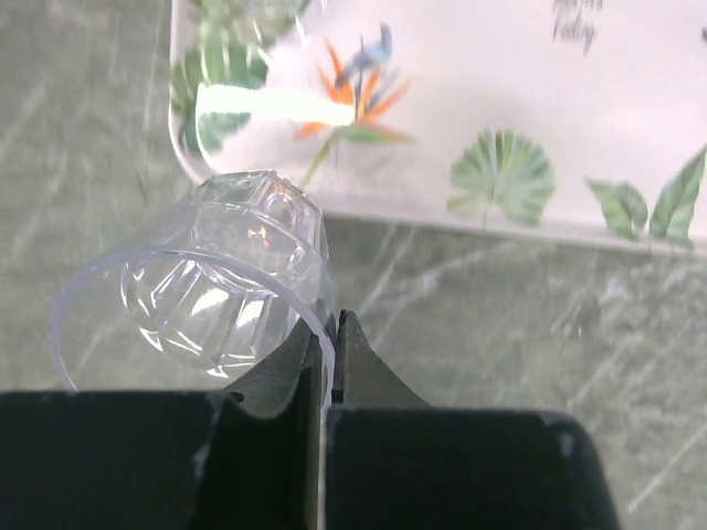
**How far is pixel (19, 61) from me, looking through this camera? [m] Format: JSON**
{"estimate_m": 0.248}

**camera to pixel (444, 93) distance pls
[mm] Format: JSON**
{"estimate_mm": 265}

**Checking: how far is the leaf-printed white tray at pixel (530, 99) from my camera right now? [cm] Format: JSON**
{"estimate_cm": 27.0}

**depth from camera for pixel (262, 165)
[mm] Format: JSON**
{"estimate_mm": 267}

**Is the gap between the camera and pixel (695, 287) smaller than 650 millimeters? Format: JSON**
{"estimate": true}

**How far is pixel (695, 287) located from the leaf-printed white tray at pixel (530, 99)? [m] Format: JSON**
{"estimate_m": 0.189}

